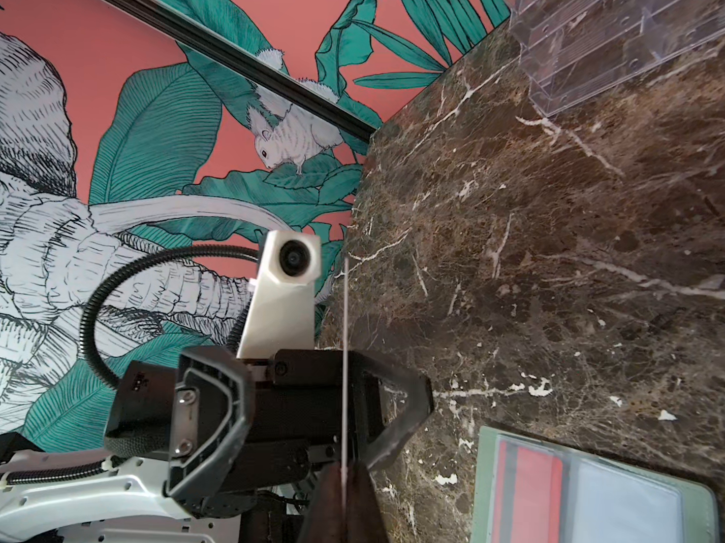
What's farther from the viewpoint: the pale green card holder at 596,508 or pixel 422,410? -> Farther: the pale green card holder at 596,508
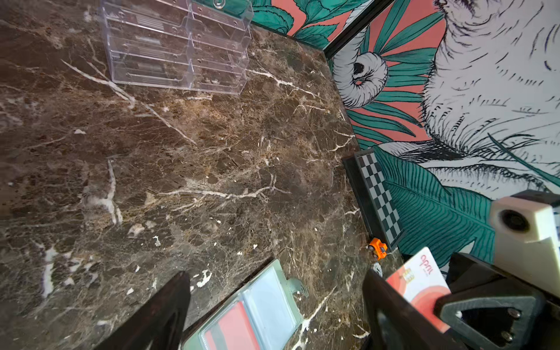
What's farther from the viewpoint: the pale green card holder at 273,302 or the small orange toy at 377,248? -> Farther: the small orange toy
